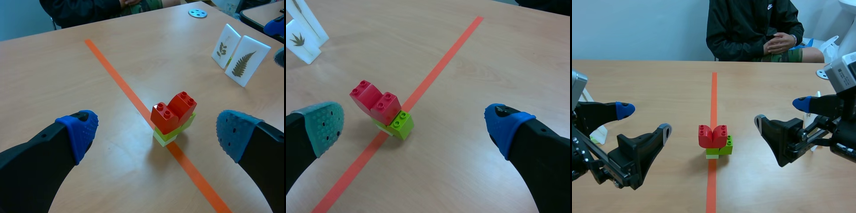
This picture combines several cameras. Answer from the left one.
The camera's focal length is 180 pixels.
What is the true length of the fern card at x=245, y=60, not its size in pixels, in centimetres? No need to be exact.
Roughly 10 centimetres at its longest.
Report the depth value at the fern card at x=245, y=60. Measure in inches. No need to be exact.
I'd say 16 inches.
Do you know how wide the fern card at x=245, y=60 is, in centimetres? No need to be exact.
Somewhere near 6 centimetres.
